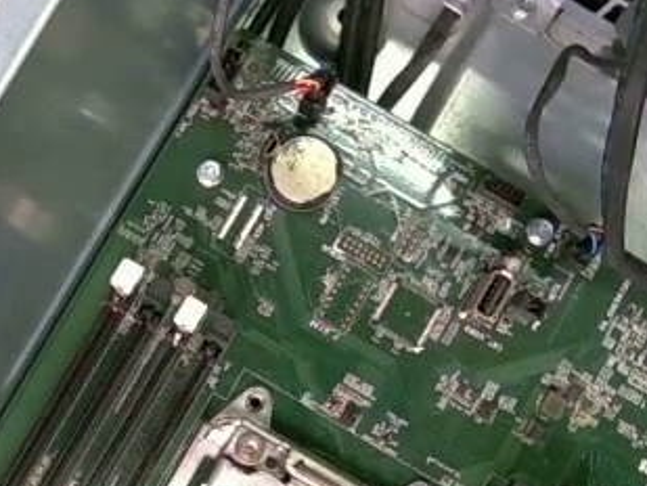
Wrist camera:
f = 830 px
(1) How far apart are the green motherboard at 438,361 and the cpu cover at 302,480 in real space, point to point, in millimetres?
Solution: 54 mm
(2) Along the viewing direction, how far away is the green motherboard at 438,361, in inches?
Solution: 10 in
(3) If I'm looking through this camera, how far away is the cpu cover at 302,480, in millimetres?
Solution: 235 mm
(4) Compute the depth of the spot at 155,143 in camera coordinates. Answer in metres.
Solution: 0.24 m
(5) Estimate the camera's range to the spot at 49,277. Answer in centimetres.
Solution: 21 cm
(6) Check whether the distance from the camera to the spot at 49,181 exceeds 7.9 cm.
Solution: yep
